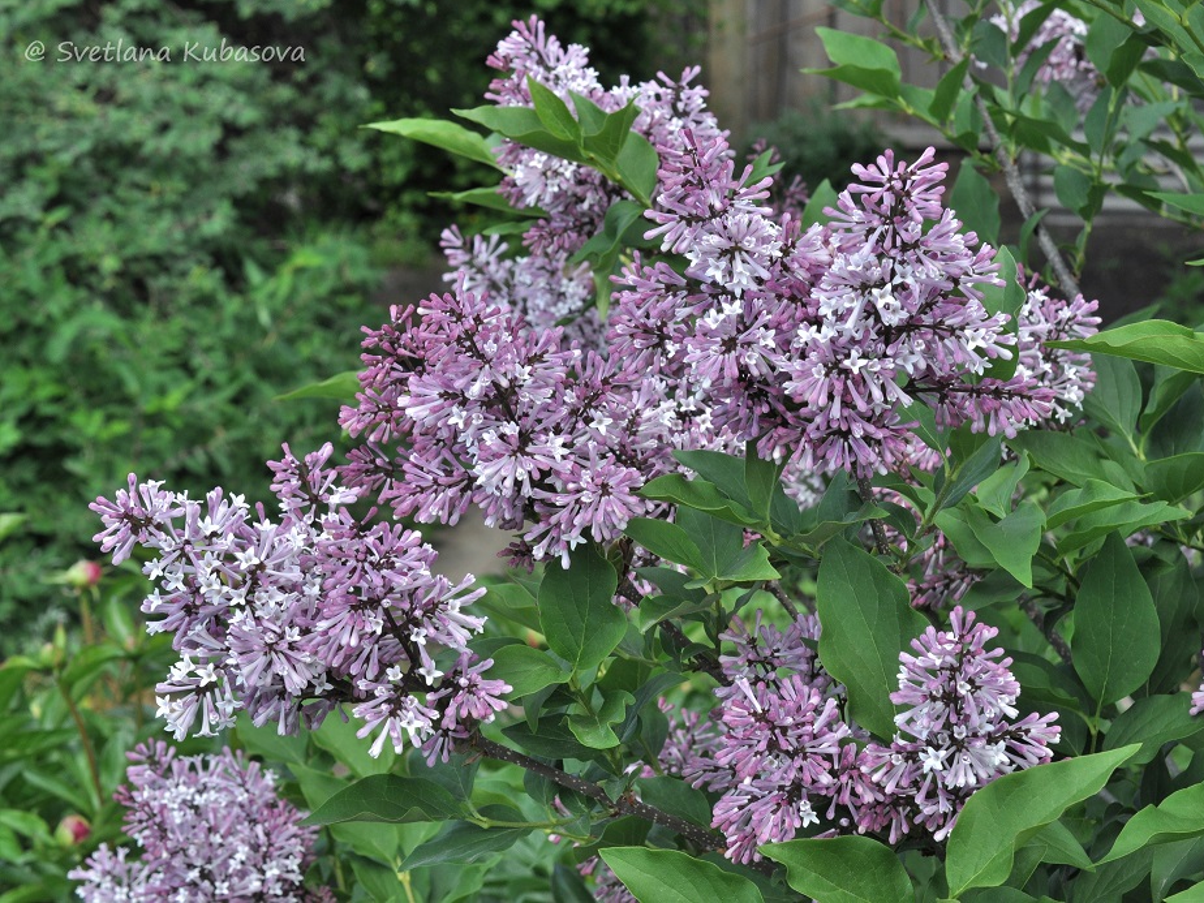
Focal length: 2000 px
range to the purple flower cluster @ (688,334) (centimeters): 70.0
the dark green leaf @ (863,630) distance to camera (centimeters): 68.9
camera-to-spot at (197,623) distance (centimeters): 67.2
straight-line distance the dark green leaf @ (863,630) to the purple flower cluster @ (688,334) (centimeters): 11.9
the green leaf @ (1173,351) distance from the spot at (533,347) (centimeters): 21.8
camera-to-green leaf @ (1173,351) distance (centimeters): 67.9
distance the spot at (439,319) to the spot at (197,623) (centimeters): 13.0
